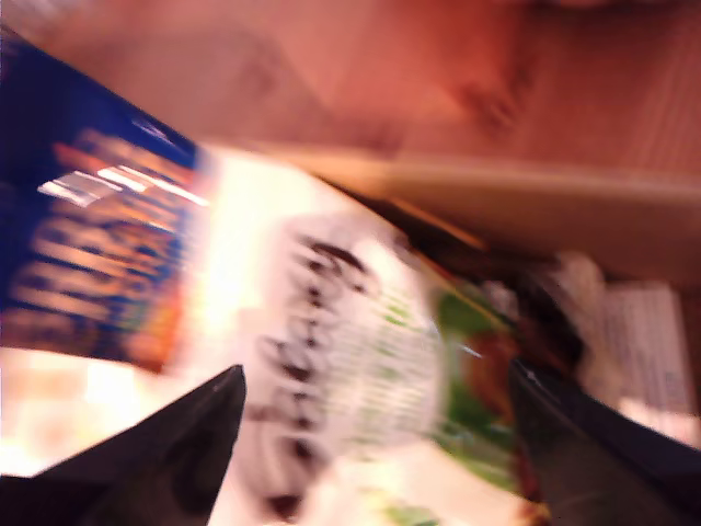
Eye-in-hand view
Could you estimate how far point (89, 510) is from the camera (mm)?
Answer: 72 mm.
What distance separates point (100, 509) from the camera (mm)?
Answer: 74 mm.
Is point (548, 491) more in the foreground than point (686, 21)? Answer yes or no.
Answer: Yes.
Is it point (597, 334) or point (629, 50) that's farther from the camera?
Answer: Point (629, 50).
